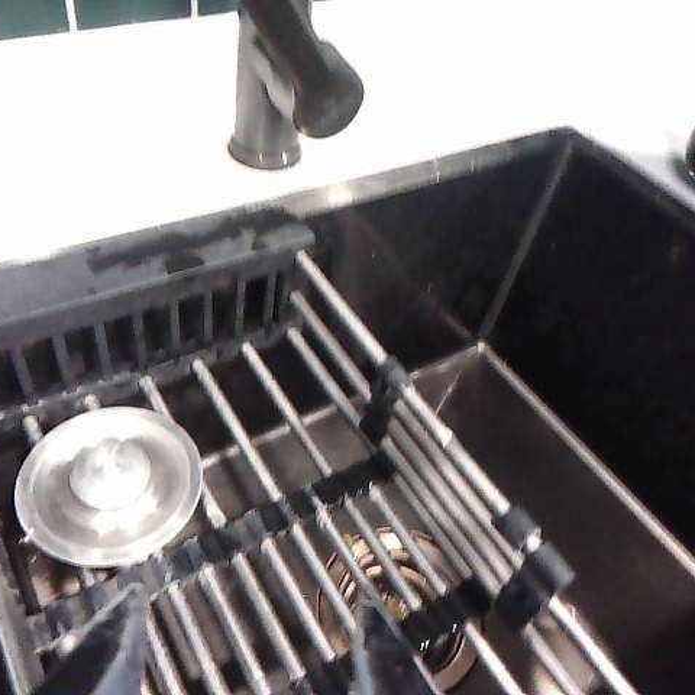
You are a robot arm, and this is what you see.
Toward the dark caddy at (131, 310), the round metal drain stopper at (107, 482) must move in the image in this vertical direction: up.
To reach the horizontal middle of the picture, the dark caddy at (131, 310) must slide right.
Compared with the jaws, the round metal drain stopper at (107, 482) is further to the left in the image.
